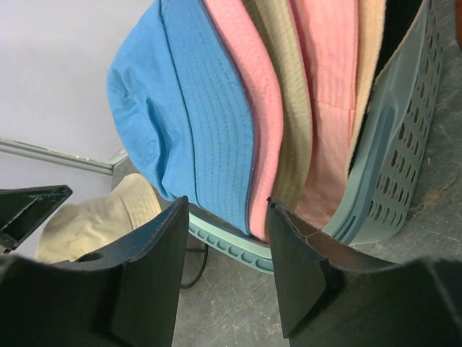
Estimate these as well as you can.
After trading the spots of the beige hat at (84, 227) and the pink hat at (238, 32), which way would the beige hat at (84, 227) have moved in the picture, right or left? Answer: right
An arm moving in from the image's right side grabs the first object it reaches horizontally. Which is it, the beige hat at (84, 227) or the blue hat at (180, 108)? Answer: the blue hat
If the camera's near clipping plane were pushed steadily outward, which of the beige hat at (84, 227) or the blue hat at (180, 108) would get clipped first? Answer: the blue hat
